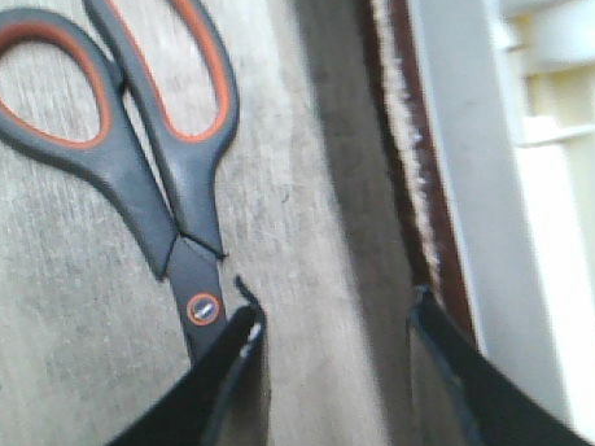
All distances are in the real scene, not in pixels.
- Work out how far the point at (x=106, y=93) is from the point at (x=547, y=214). Round it.
- The segment joining the point at (x=106, y=93) and the point at (x=547, y=214) has a length of 14 centimetres.
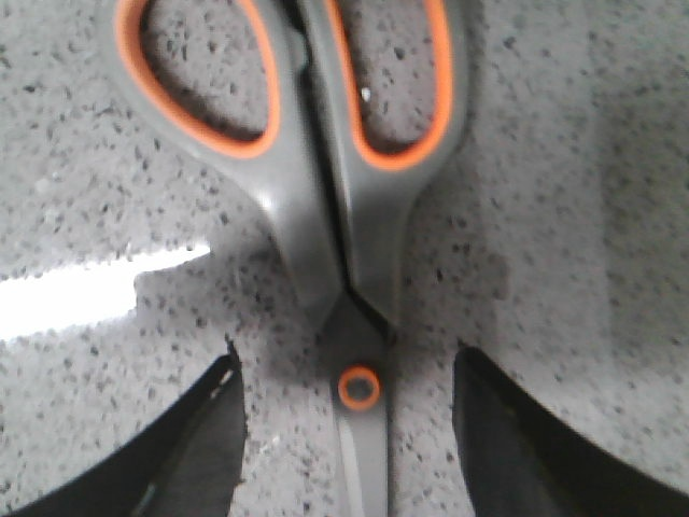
- Work out how far the point at (x=587, y=254) is from the point at (x=421, y=279). Round it.
- The segment joining the point at (x=587, y=254) and the point at (x=421, y=279) has a length of 4 centimetres.
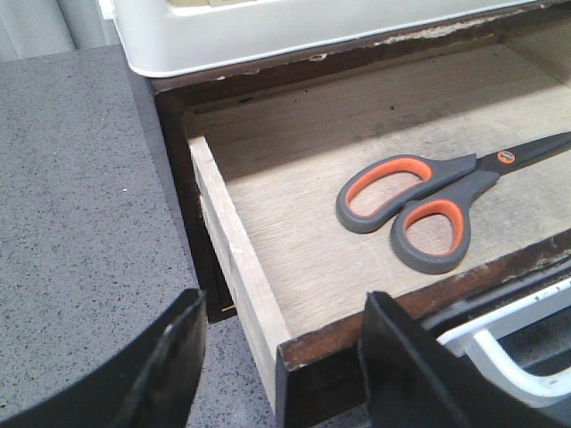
- Work out how far the point at (x=471, y=233) is from the point at (x=529, y=319). Round it.
- The segment joining the point at (x=471, y=233) and the point at (x=529, y=319) has a length of 8 centimetres.
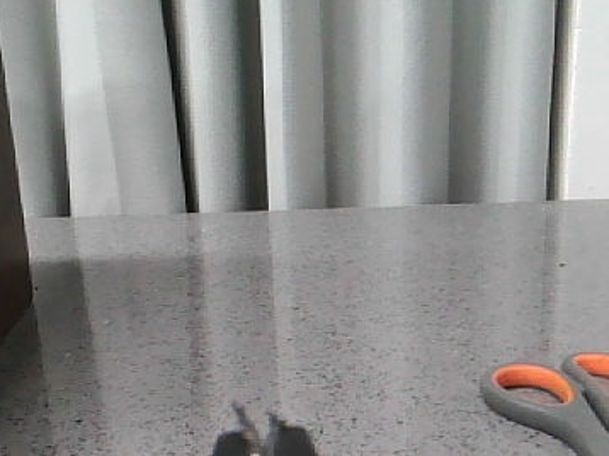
- Work out how far the point at (x=415, y=276) is from the point at (x=165, y=378). Round it.
- The segment joining the point at (x=415, y=276) and the point at (x=165, y=378) has a length of 21 centimetres.
